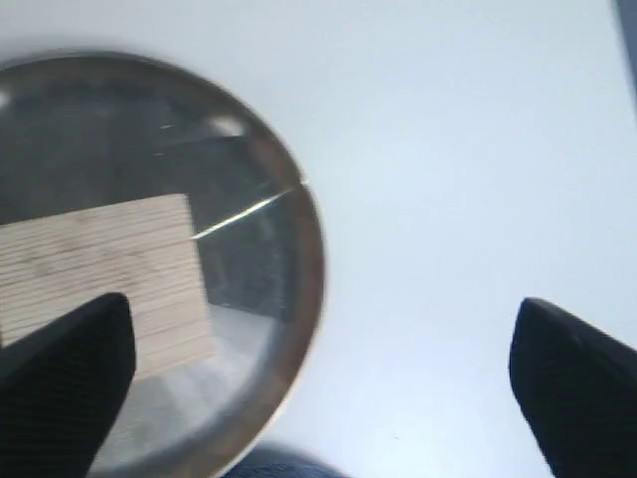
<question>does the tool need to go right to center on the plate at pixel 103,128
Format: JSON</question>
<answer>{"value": false}</answer>
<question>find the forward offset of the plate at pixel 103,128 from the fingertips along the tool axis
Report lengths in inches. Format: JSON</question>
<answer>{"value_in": 7.4}</answer>
